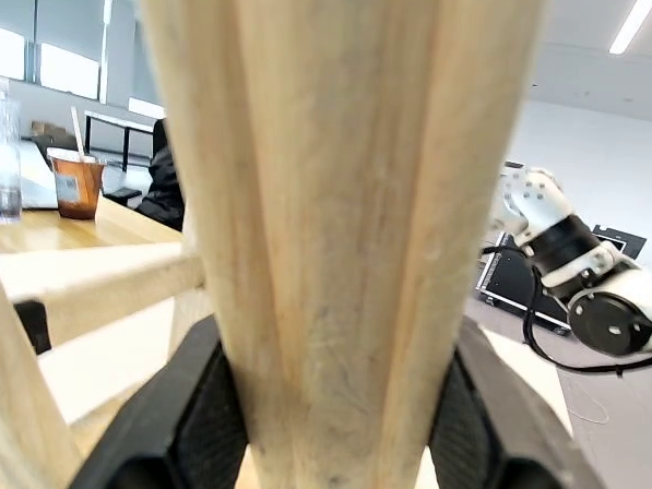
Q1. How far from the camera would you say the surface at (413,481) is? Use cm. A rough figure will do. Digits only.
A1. 8

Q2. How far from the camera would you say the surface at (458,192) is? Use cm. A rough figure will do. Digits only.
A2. 5

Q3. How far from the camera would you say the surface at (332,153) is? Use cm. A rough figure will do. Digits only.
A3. 5

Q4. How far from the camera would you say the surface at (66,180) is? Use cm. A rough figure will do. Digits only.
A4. 63

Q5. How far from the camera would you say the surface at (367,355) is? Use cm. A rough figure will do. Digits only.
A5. 6

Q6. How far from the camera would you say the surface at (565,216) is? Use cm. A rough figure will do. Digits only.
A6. 32

